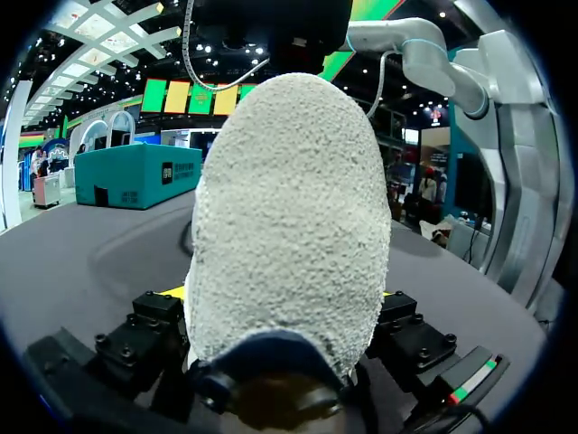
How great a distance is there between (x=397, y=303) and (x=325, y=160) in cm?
7.3

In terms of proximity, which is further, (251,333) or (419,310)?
(419,310)

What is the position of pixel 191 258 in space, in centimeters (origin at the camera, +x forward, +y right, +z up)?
(19.2, -10.0, -4.8)

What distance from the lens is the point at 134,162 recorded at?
11.83 inches

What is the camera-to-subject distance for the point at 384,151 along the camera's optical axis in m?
2.465

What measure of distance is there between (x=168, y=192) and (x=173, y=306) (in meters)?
0.450

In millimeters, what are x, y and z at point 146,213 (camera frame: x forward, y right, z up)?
(317, -270, 3)

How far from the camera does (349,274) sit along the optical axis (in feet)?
0.159

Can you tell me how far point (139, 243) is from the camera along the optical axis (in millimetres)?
199

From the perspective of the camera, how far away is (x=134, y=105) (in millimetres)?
3853

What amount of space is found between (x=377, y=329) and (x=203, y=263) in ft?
0.240

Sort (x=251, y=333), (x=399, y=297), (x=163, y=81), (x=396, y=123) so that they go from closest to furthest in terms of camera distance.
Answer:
(x=251, y=333), (x=399, y=297), (x=396, y=123), (x=163, y=81)

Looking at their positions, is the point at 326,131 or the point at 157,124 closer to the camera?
the point at 326,131

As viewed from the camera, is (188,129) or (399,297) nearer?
(399,297)

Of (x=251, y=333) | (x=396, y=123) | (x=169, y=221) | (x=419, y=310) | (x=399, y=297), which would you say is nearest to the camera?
(x=251, y=333)

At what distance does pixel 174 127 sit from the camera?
461.2cm

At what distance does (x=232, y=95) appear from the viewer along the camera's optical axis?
15.724 ft

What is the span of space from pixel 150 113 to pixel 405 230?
648.7 cm

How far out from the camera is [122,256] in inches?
6.37

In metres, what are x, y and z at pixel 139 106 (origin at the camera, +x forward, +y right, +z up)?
(3.935, -4.350, 3.347)

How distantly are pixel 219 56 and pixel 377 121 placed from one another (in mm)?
5231

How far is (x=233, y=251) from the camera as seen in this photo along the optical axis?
4.9 centimetres

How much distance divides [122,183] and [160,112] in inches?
234.93
